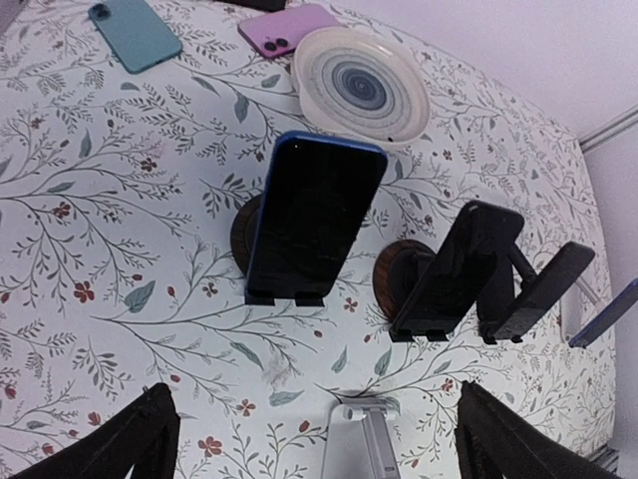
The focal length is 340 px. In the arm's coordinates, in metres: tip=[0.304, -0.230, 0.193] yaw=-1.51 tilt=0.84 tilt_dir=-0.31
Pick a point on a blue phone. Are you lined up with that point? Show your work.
Blue phone: at (314, 215)
Where the gripper would land, going straight down: (232, 365)
Offset right in the image ≈ 0.036 m
Offset up in the image ≈ 0.102 m
Image right, in the arm's axes = (cos(yaw), sin(yaw)) = (cos(-1.51), sin(-1.51)) = (0.061, -0.998)
Image up, in the arm's axes = (-sin(yaw), cos(yaw)) = (0.998, 0.061)
Move = offset right · image right + offset up · image up = 0.036 · (0.061, -0.998) + 0.102 · (0.998, 0.061) = (0.104, -0.030) m
New position = tip + move = (0.304, -0.230) + (0.104, -0.030) = (0.408, -0.260) m
Length of the move = √(0.104² + (-0.030)²) = 0.108 m
Lined up (within 0.02 m)? 0.108 ≥ 0.02, so no
